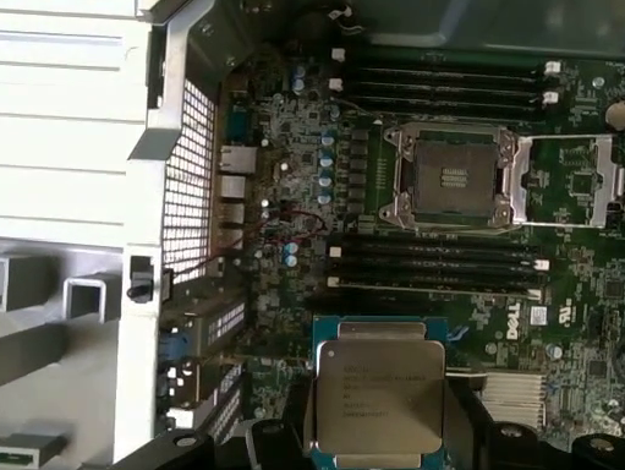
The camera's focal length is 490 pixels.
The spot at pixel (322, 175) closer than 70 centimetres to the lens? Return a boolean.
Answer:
True
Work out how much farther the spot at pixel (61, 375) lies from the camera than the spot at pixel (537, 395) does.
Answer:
About 5.4 centimetres
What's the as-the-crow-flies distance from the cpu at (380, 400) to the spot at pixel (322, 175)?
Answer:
About 21.3 centimetres
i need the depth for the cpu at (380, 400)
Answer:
About 15.7 centimetres
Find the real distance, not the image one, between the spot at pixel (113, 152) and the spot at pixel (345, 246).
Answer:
About 19.6 centimetres
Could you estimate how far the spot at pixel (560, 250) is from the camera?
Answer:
About 33.7 centimetres
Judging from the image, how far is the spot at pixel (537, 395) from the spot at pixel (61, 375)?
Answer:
About 35.8 centimetres
